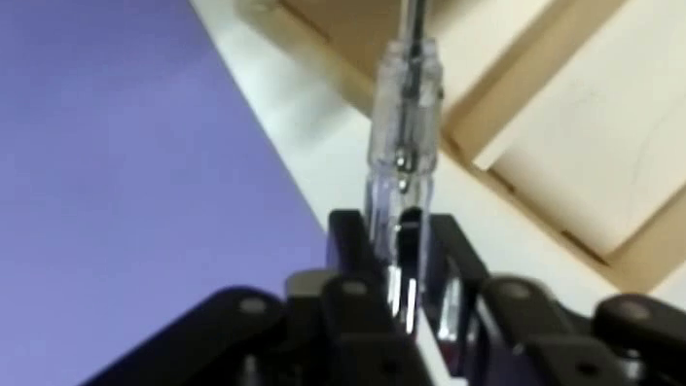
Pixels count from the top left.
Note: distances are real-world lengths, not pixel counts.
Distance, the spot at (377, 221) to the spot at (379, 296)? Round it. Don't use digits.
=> four centimetres
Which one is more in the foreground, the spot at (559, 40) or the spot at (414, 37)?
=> the spot at (414, 37)
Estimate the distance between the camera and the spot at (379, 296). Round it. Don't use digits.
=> thirteen centimetres
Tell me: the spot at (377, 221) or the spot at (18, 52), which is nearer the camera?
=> the spot at (377, 221)
